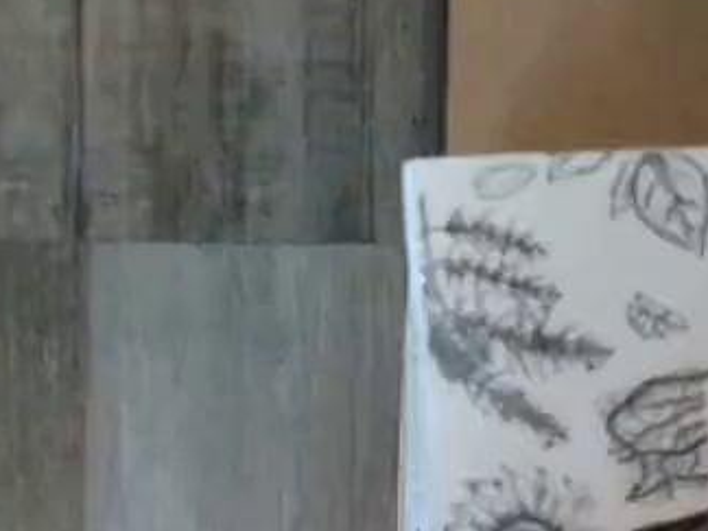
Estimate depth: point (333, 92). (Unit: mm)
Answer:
In this image, the depth of point (333, 92) is roughly 387 millimetres.
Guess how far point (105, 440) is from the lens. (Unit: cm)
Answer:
The z-distance from the camera to point (105, 440) is 38.0 centimetres.
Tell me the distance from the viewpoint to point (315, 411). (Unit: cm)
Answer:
The distance between the lens and point (315, 411) is 38.1 centimetres.
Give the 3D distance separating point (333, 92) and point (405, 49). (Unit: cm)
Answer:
From point (333, 92) to point (405, 49) it is 2.5 centimetres.
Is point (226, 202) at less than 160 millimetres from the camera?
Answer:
Nope.
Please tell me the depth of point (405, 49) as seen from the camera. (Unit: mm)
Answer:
Looking through the camera, point (405, 49) is about 388 millimetres away.
